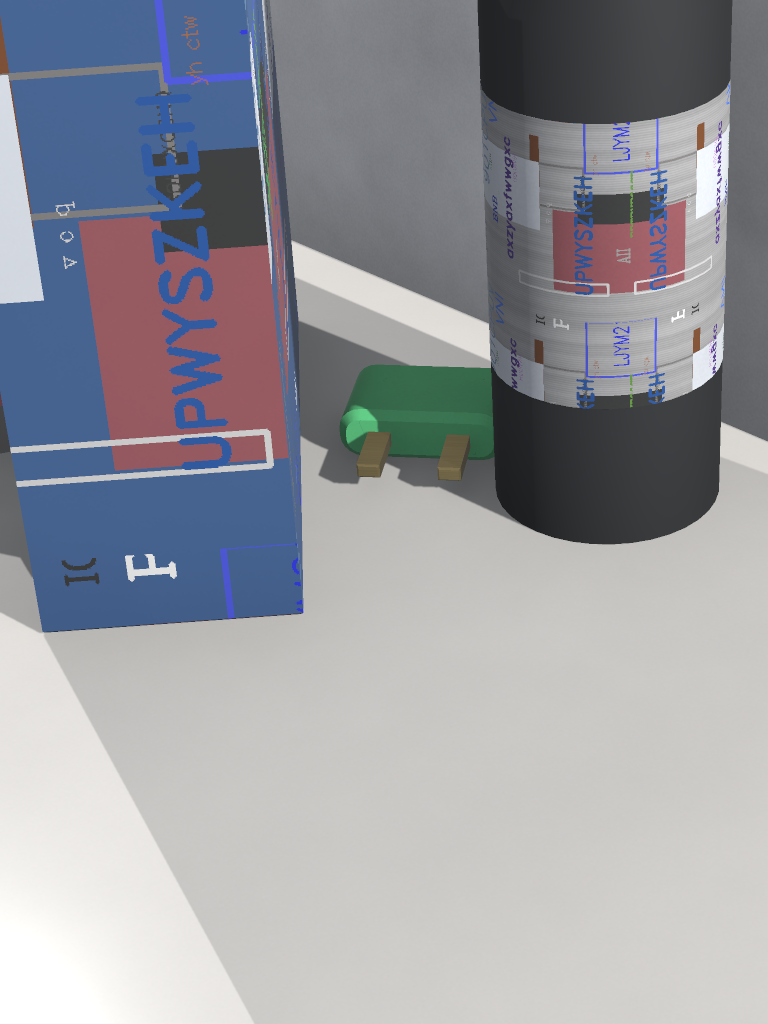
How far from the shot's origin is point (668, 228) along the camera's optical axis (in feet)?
1.665

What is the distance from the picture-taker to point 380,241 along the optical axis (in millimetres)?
686

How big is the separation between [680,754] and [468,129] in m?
0.231

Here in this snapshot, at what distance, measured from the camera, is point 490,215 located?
0.526 meters

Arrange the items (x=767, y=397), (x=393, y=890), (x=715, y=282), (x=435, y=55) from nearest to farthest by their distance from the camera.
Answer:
(x=393, y=890) < (x=715, y=282) < (x=767, y=397) < (x=435, y=55)

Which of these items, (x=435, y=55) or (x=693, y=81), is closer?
(x=693, y=81)

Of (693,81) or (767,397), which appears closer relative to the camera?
(693,81)

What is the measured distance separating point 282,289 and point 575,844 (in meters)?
0.173

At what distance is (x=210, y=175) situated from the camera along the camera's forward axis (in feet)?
1.541

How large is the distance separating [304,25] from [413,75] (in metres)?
0.050

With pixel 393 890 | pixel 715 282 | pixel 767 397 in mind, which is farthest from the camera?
pixel 767 397

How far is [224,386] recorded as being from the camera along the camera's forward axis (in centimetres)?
49.7

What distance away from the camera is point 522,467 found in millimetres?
552

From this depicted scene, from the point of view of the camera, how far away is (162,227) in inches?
18.72

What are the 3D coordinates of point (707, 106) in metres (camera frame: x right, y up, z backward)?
(0.075, 0.094, -0.498)

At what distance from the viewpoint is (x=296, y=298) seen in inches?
26.21

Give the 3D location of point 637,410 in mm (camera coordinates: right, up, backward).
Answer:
(63, 25, -531)

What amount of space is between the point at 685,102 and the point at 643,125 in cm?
1.1

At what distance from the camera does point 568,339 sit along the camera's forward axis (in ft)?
1.714

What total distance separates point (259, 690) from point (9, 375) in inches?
3.71

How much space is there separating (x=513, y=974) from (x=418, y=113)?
1.012 ft

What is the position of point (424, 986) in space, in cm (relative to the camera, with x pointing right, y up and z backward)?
(0.8, -9.3, -42.1)

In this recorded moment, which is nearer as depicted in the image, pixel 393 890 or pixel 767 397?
pixel 393 890
